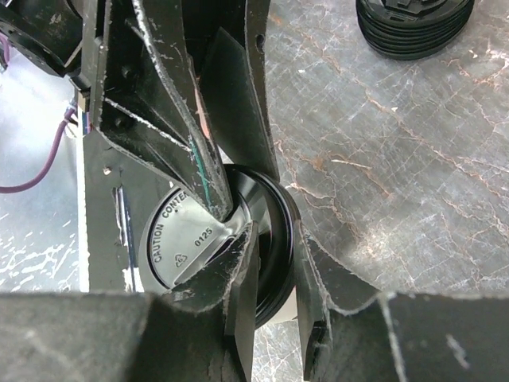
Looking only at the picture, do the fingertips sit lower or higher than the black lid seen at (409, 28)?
Lower.

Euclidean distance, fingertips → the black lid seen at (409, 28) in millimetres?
Approximately 208 mm.

